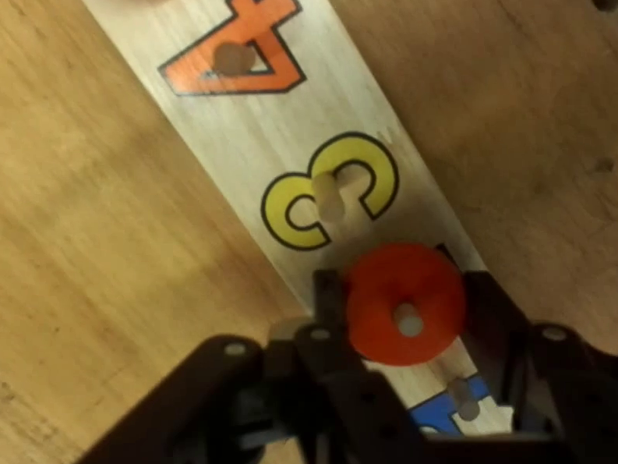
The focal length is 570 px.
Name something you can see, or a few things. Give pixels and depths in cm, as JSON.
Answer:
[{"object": "round disc", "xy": [379, 292], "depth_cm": 16.1}]

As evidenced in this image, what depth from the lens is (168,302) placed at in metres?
0.187

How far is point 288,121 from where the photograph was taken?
168 millimetres

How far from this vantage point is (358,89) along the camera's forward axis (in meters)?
0.166

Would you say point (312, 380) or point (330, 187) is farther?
point (330, 187)

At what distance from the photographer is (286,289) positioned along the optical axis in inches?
7.36

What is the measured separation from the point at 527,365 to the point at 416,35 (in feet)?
0.314

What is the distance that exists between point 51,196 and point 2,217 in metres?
0.017

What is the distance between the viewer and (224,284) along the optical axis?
0.186 metres

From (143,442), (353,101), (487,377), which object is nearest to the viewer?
(143,442)

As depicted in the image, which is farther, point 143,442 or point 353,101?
point 353,101

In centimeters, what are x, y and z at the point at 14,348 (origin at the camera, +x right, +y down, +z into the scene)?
(-9.9, 3.9, 19.1)

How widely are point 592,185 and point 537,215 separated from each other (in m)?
0.019

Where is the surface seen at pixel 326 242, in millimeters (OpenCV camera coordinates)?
(6, 3, 179)

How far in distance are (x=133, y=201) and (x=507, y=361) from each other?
0.116 metres

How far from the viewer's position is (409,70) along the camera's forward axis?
0.545 ft

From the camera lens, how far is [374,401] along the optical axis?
9.6 centimetres

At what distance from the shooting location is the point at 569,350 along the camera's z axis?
0.395 feet
